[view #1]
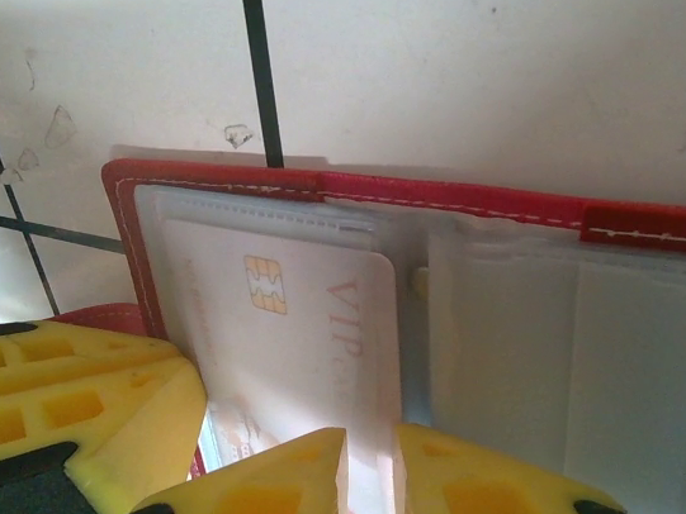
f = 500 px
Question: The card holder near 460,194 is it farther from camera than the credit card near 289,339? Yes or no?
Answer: no

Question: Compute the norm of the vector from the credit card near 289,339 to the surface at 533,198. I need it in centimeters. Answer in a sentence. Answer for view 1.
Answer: The real-world distance between the credit card near 289,339 and the surface at 533,198 is approximately 5.1 centimetres.

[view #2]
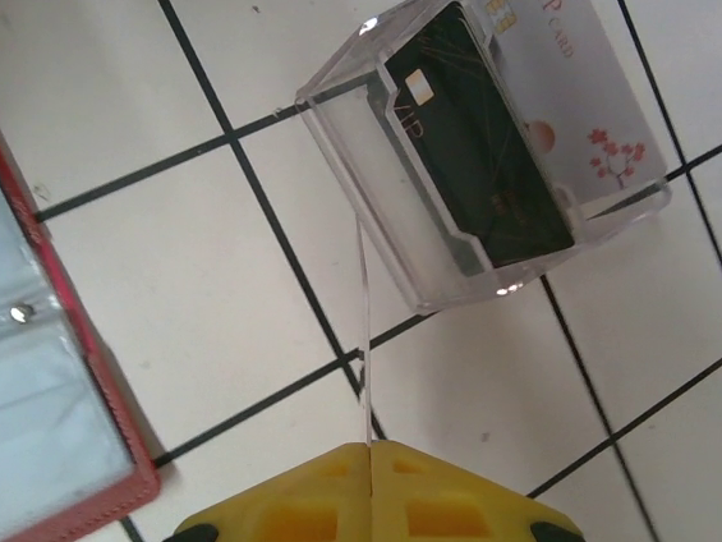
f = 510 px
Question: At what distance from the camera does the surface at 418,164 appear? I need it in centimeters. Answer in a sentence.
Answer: From where the picture was taken, the surface at 418,164 is about 20.5 centimetres away.

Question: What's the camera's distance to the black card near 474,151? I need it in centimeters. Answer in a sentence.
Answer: From where the picture was taken, the black card near 474,151 is about 18.4 centimetres away.

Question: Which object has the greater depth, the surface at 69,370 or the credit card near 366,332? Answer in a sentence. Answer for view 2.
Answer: Comparing how far the surface at 69,370 and the credit card near 366,332 are from the camera, the farther is the credit card near 366,332.

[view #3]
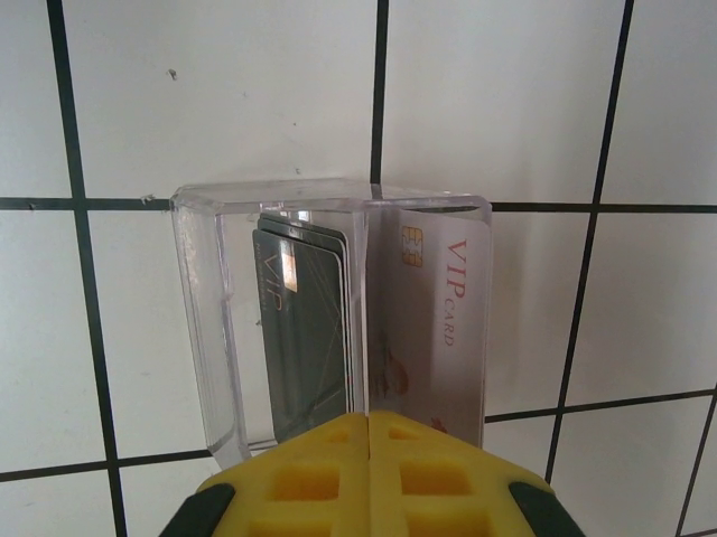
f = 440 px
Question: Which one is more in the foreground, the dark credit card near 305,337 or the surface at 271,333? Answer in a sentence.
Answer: Depth-wise, of the dark credit card near 305,337 and the surface at 271,333, the nearer is the dark credit card near 305,337.

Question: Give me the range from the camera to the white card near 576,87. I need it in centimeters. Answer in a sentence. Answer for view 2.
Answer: The camera sees the white card near 576,87 at a depth of 17.5 centimetres.

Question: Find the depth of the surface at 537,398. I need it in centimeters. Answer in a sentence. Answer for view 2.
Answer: The distance between the lens and the surface at 537,398 is 23.1 centimetres.

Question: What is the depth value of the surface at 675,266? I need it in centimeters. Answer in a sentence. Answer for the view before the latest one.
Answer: The distance between the lens and the surface at 675,266 is 25.3 centimetres.

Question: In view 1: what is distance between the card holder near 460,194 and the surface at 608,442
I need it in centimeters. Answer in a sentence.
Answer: Measured point to point, the card holder near 460,194 and the surface at 608,442 are 4.2 centimetres apart.

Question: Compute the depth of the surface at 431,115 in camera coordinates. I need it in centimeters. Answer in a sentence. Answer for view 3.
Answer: The estimated depth of the surface at 431,115 from the camera is 16.4 centimetres.

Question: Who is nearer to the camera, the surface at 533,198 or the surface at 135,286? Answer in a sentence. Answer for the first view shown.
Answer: Between the surface at 533,198 and the surface at 135,286, the one more in the foreground is the surface at 533,198.

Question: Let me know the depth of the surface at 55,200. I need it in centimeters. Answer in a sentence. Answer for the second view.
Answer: The photo places the surface at 55,200 at a depth of 18.1 centimetres.

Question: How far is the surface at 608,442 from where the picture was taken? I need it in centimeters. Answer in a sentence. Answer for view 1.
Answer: The camera sees the surface at 608,442 at a depth of 6.9 centimetres.

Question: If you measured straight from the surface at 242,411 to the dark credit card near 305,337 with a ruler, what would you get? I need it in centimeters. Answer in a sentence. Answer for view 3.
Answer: Measured point to point, the surface at 242,411 and the dark credit card near 305,337 are 5.9 centimetres apart.

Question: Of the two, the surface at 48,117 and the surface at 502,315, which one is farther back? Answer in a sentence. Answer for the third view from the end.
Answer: Comparing how far the surface at 48,117 and the surface at 502,315 are from the camera, the farther is the surface at 48,117.

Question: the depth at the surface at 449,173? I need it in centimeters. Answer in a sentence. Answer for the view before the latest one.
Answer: Measured from the camera, the surface at 449,173 is 19.6 centimetres away.

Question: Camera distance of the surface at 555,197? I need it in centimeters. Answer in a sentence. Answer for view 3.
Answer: The estimated depth of the surface at 555,197 from the camera is 18.6 centimetres.

